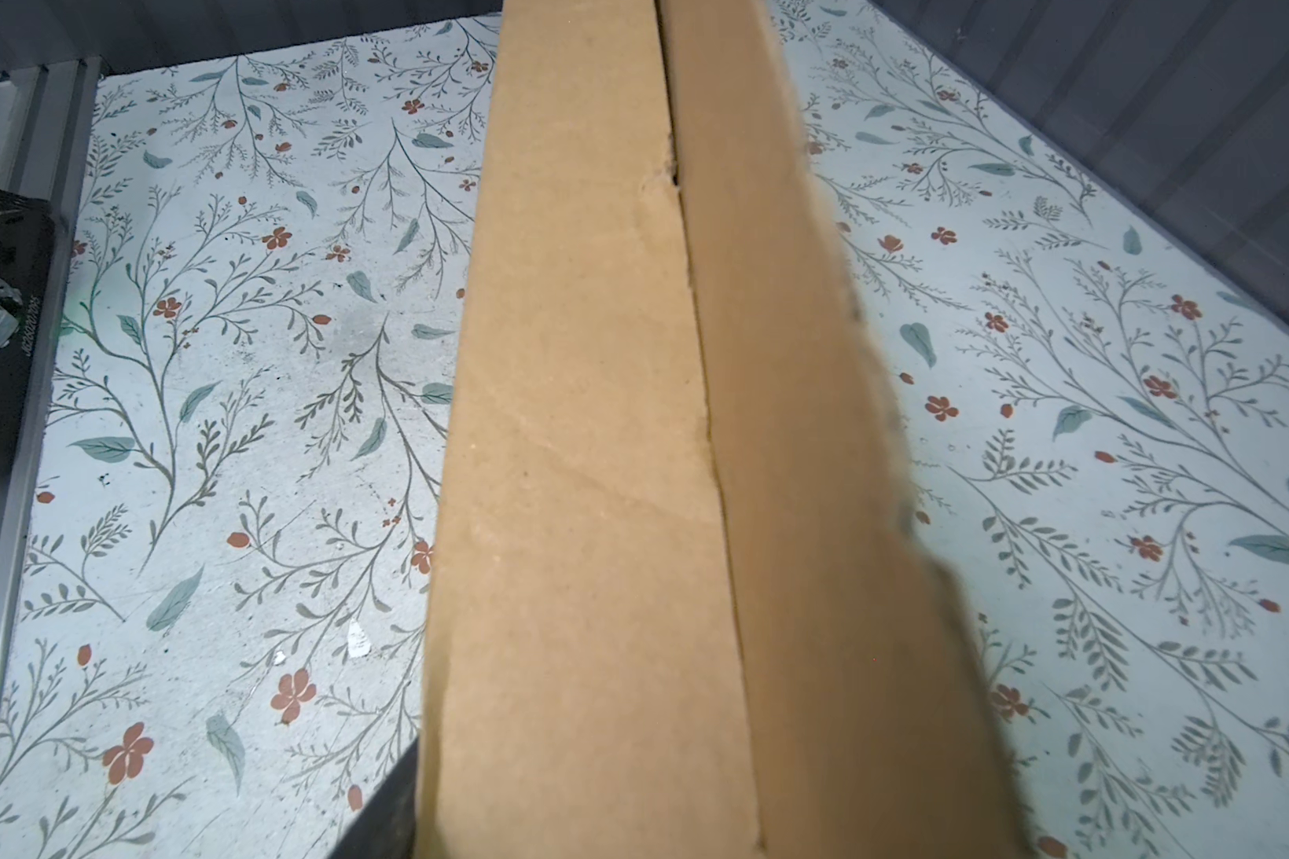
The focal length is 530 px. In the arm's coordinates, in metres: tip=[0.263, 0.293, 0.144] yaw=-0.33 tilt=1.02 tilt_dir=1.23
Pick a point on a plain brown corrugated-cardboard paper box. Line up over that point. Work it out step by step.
Plain brown corrugated-cardboard paper box: at (710, 746)
Going straight down, the gripper lands at: (585, 749)
Error right in the picture ≈ 0.016 m
Error up in the picture ≈ -0.001 m
Picture right, in the arm's axes = (cos(yaw), sin(yaw)) = (cos(-0.33), sin(-0.33)) = (0.946, -0.324)
Picture up, in the arm's axes = (-sin(yaw), cos(yaw)) = (0.324, 0.946)
Move = error right * picture right + error up * picture up = 0.016 * (0.946, -0.324) + (-0.001) * (0.324, 0.946) = (0.015, -0.006) m
New position = tip + move = (0.263, 0.293) + (0.015, -0.006) = (0.278, 0.287) m
Distance to move = sqrt(0.015^2 + (-0.006)^2) = 0.016 m
Lined up already (within 0.02 m)? 0.016 < 0.02, so yes
